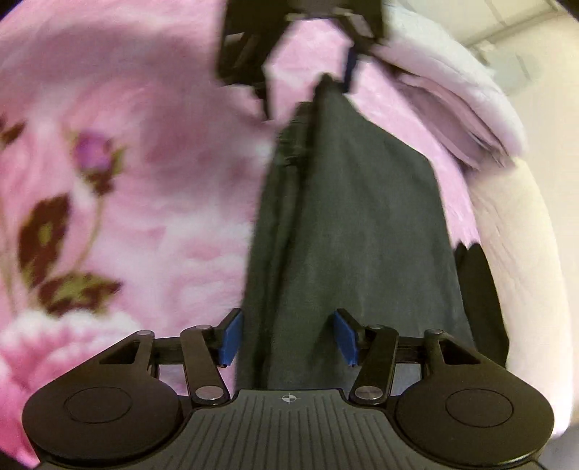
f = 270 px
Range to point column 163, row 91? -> 14.2 cm.
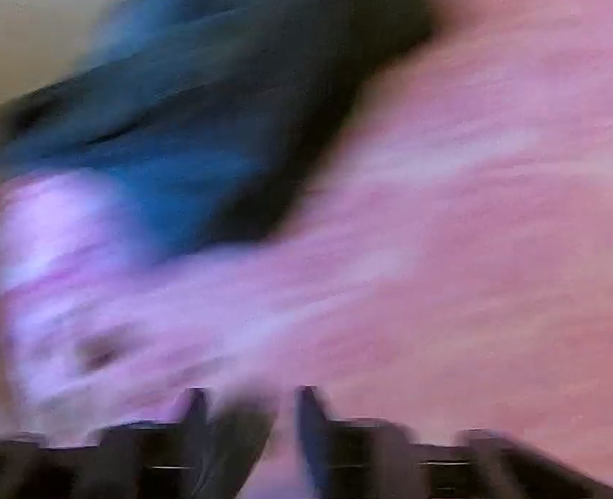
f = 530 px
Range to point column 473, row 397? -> 27.3 cm.
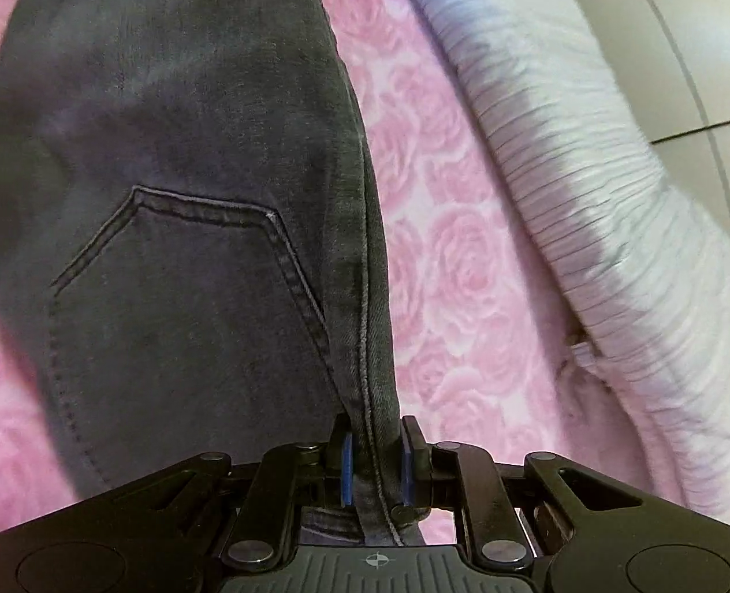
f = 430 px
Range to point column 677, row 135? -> 136.8 cm.
